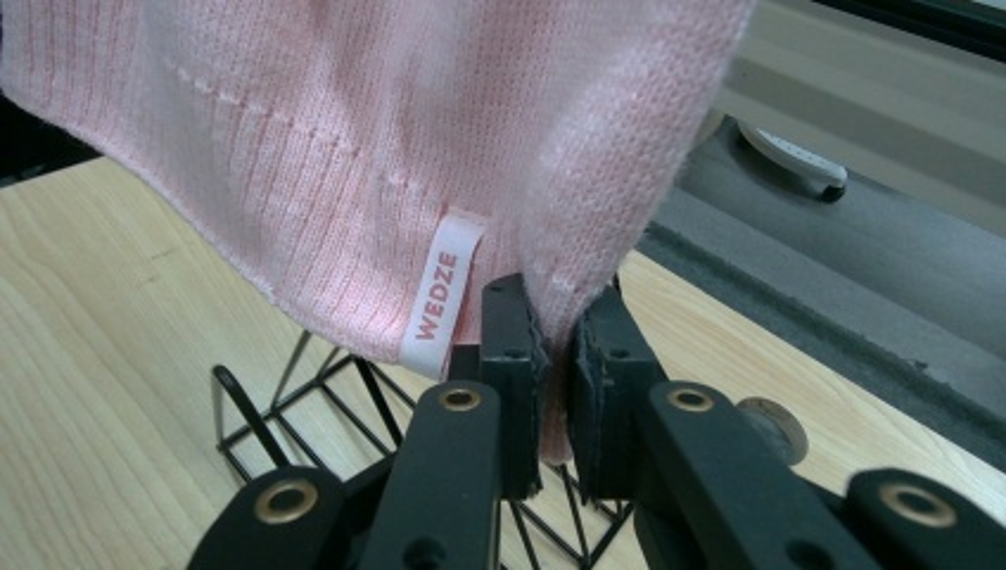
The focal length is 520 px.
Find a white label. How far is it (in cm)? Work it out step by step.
Pixel: (440, 293)
Endpoints: (419, 372), (463, 211)
Span in pixels = √((463 - 419)² + (372 - 211)²) = 167 px
True span ≈ 4.2 cm
Distance from the camera = focal length · true span / span in pixels = 520 · 4.2 / 167 = 13.1 cm
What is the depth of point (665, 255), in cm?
135.6
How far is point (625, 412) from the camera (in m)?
0.077
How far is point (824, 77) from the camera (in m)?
1.086
